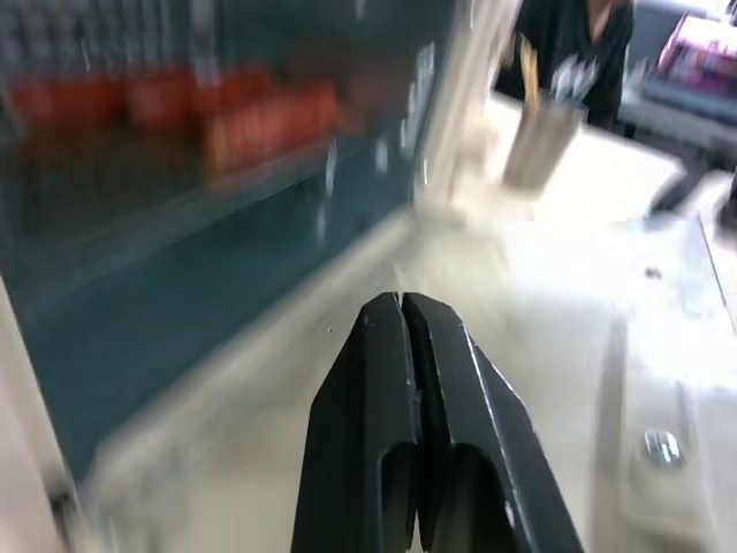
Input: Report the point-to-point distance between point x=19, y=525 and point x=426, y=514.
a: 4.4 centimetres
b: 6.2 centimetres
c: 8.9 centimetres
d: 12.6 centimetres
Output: d: 12.6 centimetres
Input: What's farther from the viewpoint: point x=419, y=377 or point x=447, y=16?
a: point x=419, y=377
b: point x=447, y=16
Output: b: point x=447, y=16
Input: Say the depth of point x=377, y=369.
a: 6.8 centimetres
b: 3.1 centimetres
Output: a: 6.8 centimetres
